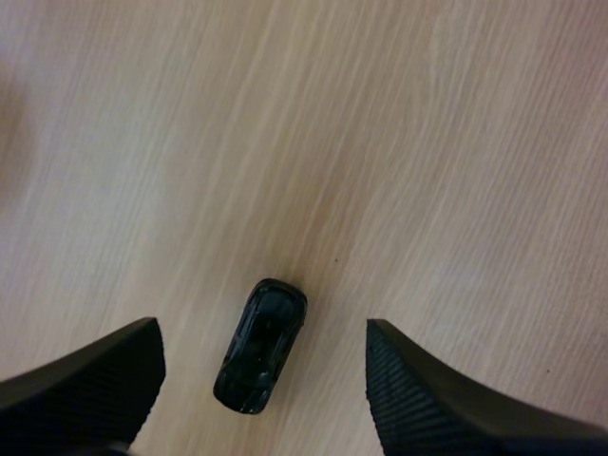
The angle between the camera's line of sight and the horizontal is 86 deg.
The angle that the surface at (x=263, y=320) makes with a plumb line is 82 deg.
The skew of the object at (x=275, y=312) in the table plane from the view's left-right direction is 66 deg.
